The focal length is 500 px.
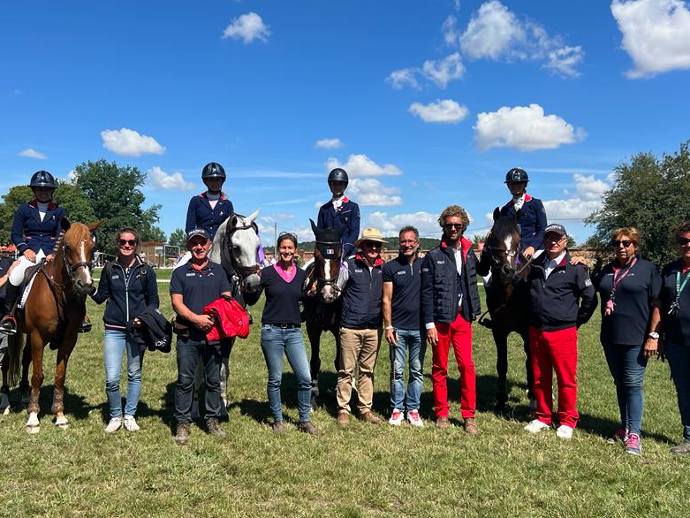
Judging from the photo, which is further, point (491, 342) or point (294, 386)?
point (491, 342)

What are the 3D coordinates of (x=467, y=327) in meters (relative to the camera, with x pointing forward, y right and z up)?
(6.50, 1.56, -0.88)

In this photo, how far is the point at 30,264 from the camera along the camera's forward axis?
6.54 metres

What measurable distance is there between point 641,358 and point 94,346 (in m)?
11.4

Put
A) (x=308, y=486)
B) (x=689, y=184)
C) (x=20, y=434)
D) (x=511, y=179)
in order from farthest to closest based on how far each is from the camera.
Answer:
(x=689, y=184), (x=511, y=179), (x=20, y=434), (x=308, y=486)

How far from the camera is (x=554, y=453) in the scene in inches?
226

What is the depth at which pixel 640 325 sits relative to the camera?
5.81 meters

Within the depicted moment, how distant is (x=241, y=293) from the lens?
657 cm

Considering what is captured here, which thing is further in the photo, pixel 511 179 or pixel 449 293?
pixel 511 179

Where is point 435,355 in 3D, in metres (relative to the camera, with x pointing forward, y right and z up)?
(6.47, 1.16, -1.25)

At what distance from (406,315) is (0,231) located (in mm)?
87984

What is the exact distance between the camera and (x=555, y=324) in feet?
20.2

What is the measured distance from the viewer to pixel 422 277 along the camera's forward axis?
6.56m

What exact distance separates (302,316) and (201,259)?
6.34 ft

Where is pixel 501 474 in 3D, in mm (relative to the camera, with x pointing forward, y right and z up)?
(5124, 1580, -2188)

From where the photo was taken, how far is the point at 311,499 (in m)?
4.51

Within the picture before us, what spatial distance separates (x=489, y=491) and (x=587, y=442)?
6.62 feet

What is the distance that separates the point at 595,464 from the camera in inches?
213

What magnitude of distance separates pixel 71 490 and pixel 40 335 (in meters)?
2.51

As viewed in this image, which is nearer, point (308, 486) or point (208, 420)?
point (308, 486)

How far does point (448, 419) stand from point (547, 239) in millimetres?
2672

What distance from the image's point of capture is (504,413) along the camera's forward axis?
732 cm

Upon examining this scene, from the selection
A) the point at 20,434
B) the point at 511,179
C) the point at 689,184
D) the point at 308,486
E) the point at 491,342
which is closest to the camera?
the point at 308,486
